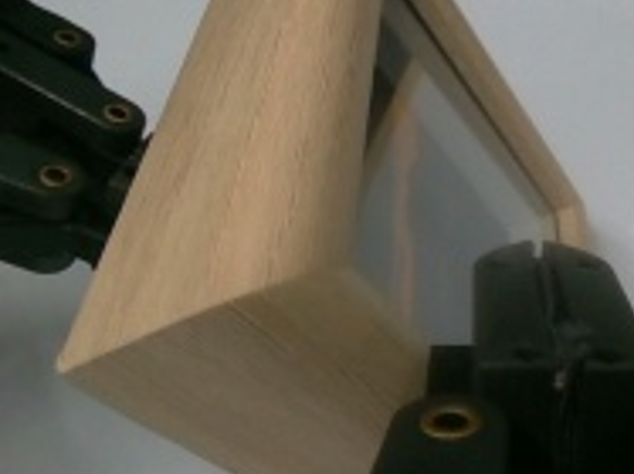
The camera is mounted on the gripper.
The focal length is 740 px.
What is the depth value of the point at [137, 140]?
A) 15.7cm
B) 49.2cm
C) 27.8cm
D) 87.2cm
A) 15.7cm
How do the point at [530, 455] and the point at [69, 154] compare, which is closer to the camera?
A) the point at [530, 455]
B) the point at [69, 154]
A) the point at [530, 455]
Work out how far the point at [527, 384] is from the camera's viewpoint.
A) 15.9cm
B) 34.5cm
C) 7.4cm
D) 74.6cm
C) 7.4cm
How far back from the lens is the point at [306, 255]?
A) 46.9cm
B) 13.4cm
C) 25.0cm
D) 7.2cm
D) 7.2cm
